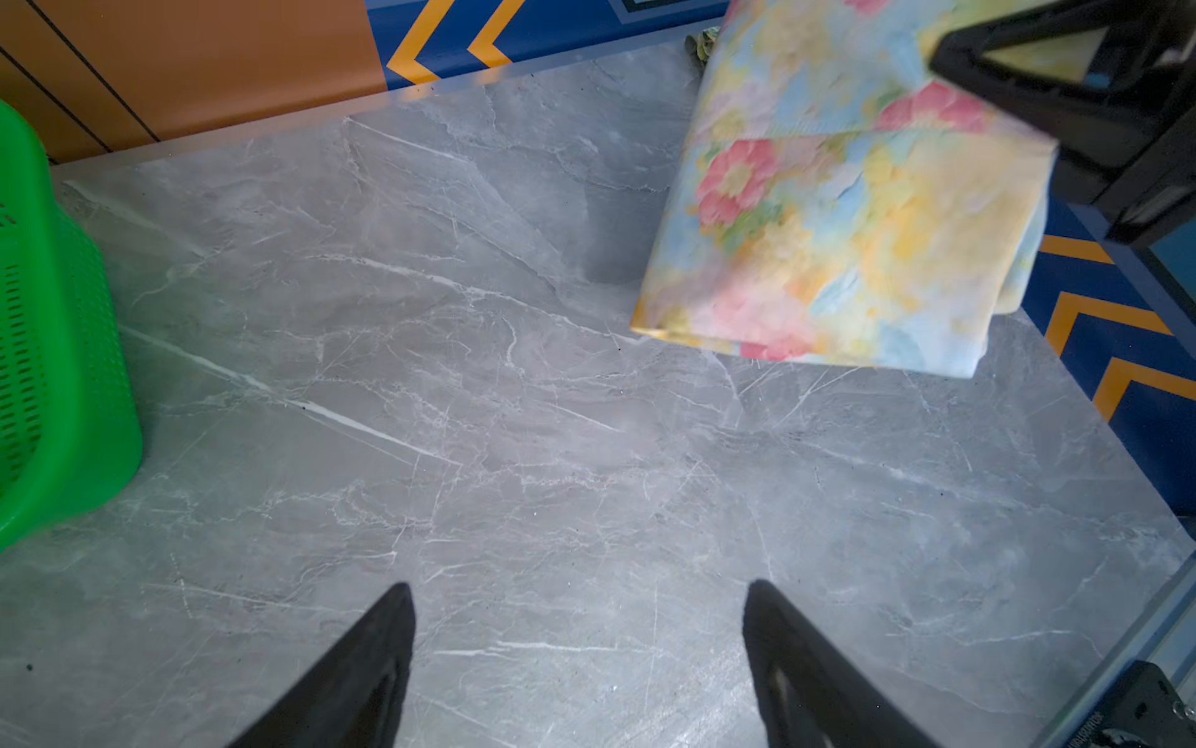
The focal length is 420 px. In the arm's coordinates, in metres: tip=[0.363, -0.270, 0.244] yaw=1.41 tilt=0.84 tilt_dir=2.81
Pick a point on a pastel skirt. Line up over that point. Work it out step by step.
Pastel skirt: pixel (842, 247)
Where the gripper would land: (527, 556)
Error right in the image ≈ 0.138 m
Error up in the image ≈ 0.139 m
Image right, in the arm's axes = (cos(yaw), sin(yaw)) = (cos(1.41), sin(1.41)) = (0.160, 0.987)
Image up, in the arm's axes = (-sin(yaw), cos(yaw)) = (-0.987, 0.160)
Move = error right × image right + error up × image up = 0.138 × (0.160, 0.987) + 0.139 × (-0.987, 0.160) = (-0.115, 0.158) m
Target = tip + move = (0.363, -0.270) + (-0.115, 0.158) = (0.248, -0.112) m
Length of the move = √((-0.115)² + 0.158²) = 0.195 m
Lined up already (within 0.02 m)? 0.195 ≥ 0.02, so no
